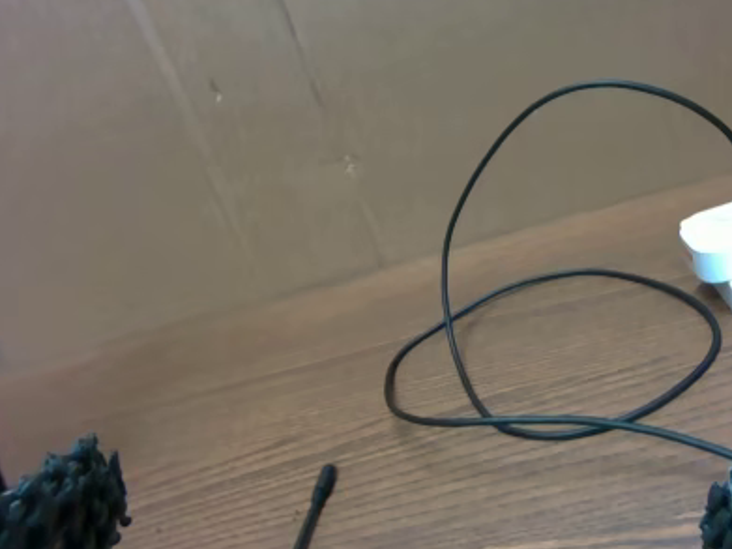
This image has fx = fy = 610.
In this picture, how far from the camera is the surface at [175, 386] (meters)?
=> Estimated at 0.606 meters.
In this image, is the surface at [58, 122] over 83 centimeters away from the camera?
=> no
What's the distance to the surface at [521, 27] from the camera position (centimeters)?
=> Approximately 52.8 centimeters.
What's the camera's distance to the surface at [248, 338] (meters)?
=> 0.637 meters from the camera.
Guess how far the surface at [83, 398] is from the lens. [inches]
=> Somewhere near 26.3 inches.
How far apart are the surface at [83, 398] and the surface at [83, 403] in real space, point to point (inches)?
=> About 0.4 inches apart.
